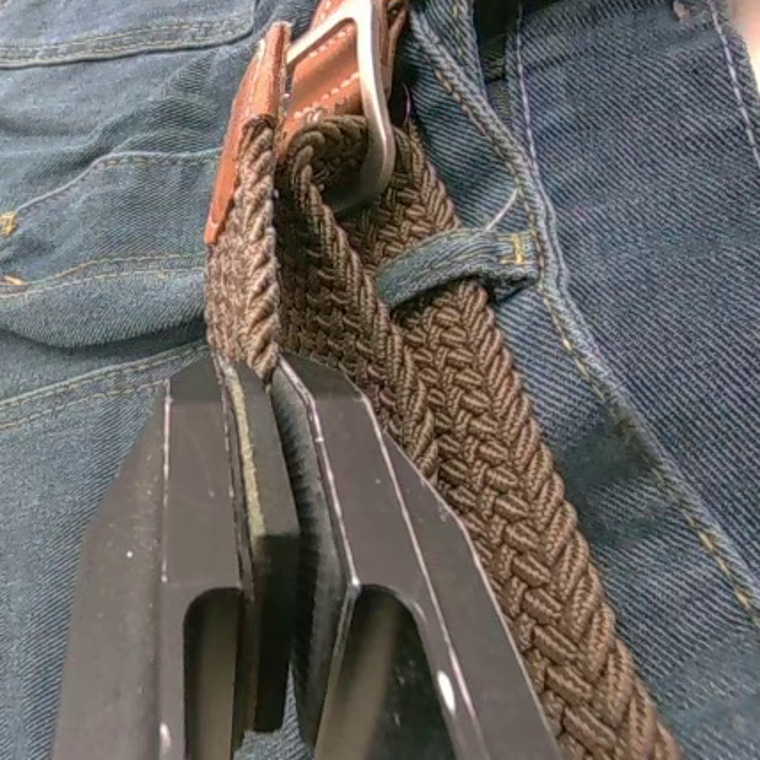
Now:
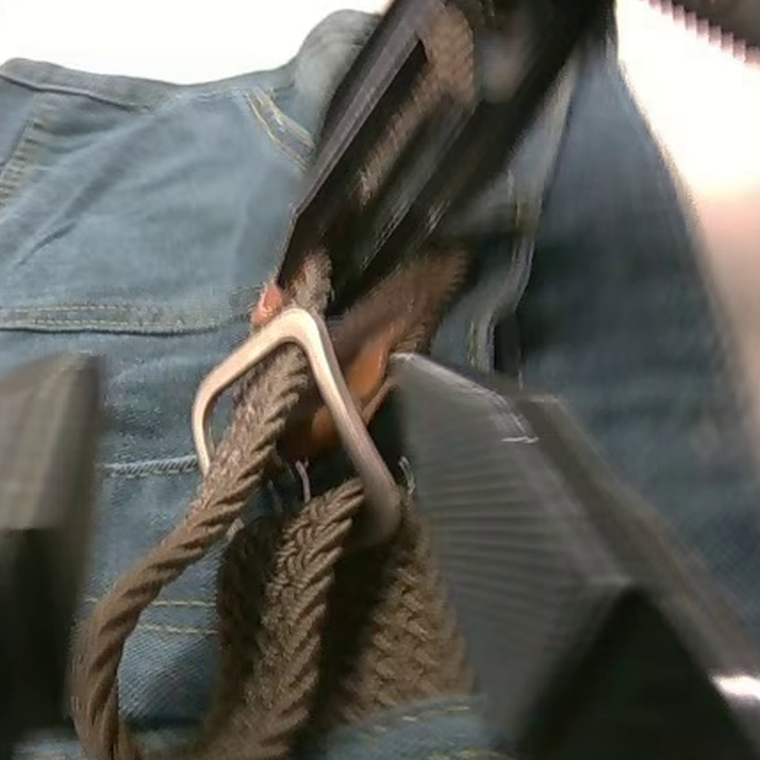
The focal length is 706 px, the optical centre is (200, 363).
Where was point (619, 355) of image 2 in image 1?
[640, 1]
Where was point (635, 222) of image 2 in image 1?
out of view
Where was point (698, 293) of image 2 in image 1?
out of view
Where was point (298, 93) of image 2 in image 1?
out of view
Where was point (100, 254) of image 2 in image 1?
out of view
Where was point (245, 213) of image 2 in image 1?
out of view
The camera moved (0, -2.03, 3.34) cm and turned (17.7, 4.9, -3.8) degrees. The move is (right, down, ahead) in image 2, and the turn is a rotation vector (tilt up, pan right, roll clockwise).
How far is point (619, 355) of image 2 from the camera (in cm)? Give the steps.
Match in image 1: (640, 1)
Lens distortion: small
Corrected for the turn = (640, 1) rotated by (-17.7, -4.9, 3.8) degrees = (538, 278)
Parallax in x = 538 - 619 = -81 px
Pixels from centre = 538 - 200 = 338 px
Depth = (focal length * move right - pixels from centre * move ahead) / parallax = (706 * 0 - 338 * 3.34) / (-81) = (0 - 1128.92) / (-81) = -1128.92 / (-81) = 13.9 cm
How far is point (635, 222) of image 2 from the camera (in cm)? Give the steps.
Match in image 1: out of view, so can't triangulate
Depth by eye: about 16.1 cm
